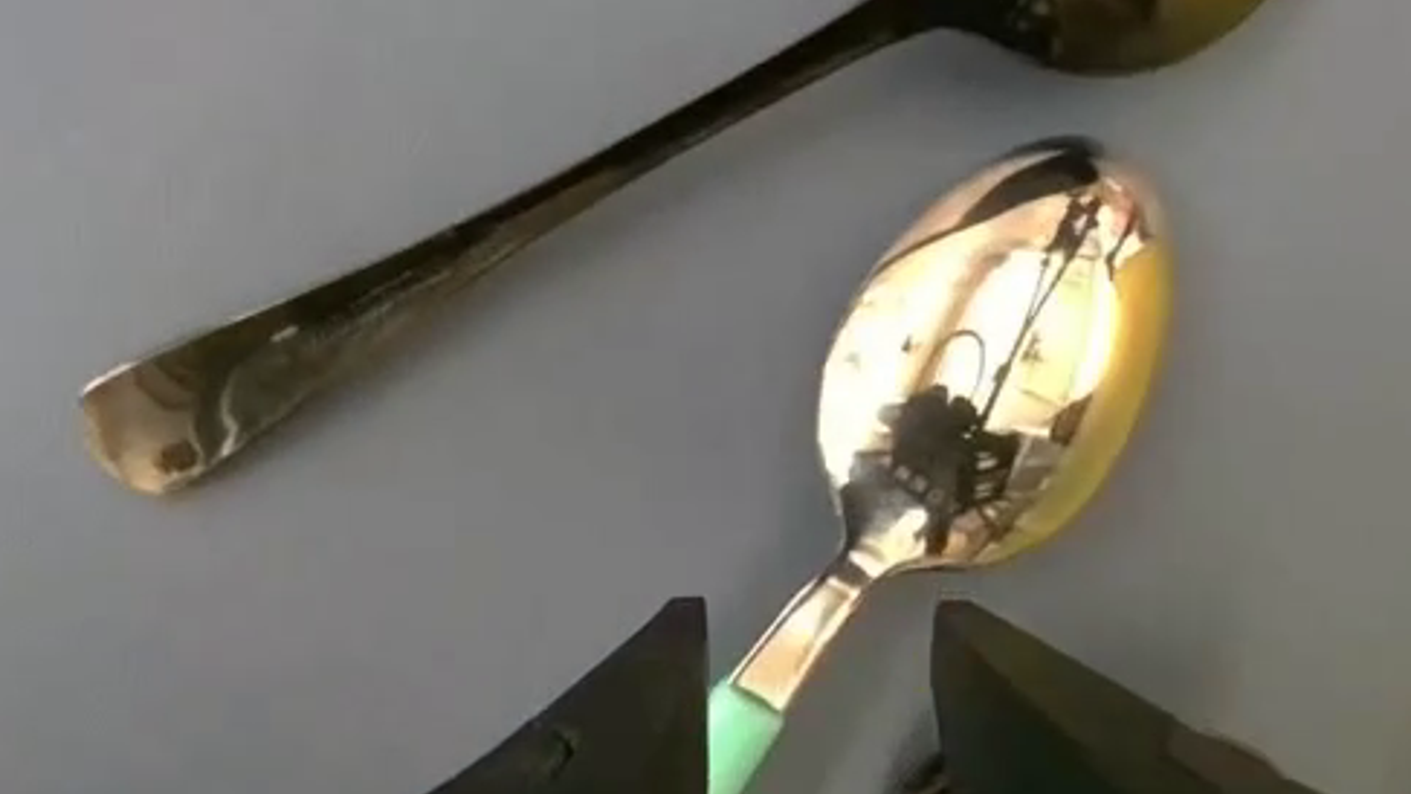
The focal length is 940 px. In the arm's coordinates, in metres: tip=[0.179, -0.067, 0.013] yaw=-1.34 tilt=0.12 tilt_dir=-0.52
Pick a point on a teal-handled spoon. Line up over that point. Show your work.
Teal-handled spoon: pixel (969, 441)
Spot straight below the gripper: (800, 567)
Offset right in the image ≈ 0.020 m
Offset up in the image ≈ 0.020 m
Image right, in the arm's axes = (cos(yaw), sin(yaw)) = (cos(-1.34), sin(-1.34)) = (0.229, -0.973)
Image up, in the arm's axes = (-sin(yaw), cos(yaw)) = (0.973, 0.229)
Move = offset right * image right + offset up * image up = 0.020 * (0.229, -0.973) + 0.020 * (0.973, 0.229) = (0.024, -0.015) m
Goal = tip + move = (0.179, -0.067) + (0.024, -0.015) = (0.203, -0.082) m
Distance to move = sqrt(0.024^2 + (-0.015)^2) = 0.028 m
Already lined up (within 0.02 m)? 0.028 >= 0.02, so no
